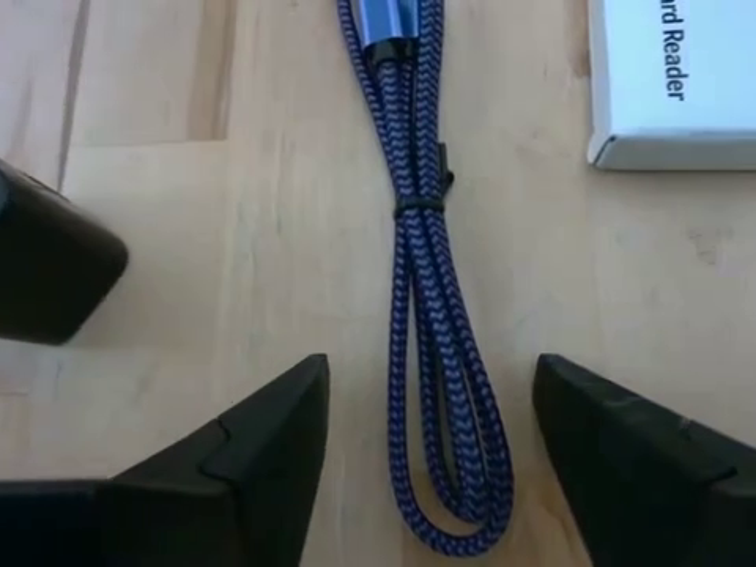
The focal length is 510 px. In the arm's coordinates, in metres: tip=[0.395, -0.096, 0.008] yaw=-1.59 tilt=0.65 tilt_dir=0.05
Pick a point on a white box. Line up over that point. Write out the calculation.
White box: at (739, 79)
Going straight down, the gripper lands at: (435, 377)
Gap right in the picture ≈ 0.062 m
Gap up in the picture ≈ 0.055 m
Picture right, in the arm's axes = (cos(yaw), sin(yaw)) = (cos(-1.59), sin(-1.59)) = (-0.019, -1.000)
Picture up, in the arm's axes = (-sin(yaw), cos(yaw)) = (1.000, -0.019)
Move = gap right × picture right + gap up × picture up = 0.062 × (-0.019, -1.000) + 0.055 × (1.000, -0.019) = (0.054, -0.063) m
New position = tip + move = (0.395, -0.096) + (0.054, -0.063) = (0.449, -0.159) m
Length of the move = √(0.054² + (-0.063)²) = 0.083 m
Lined up before moving (within 0.02 m)? 0.083 ≥ 0.02, so no
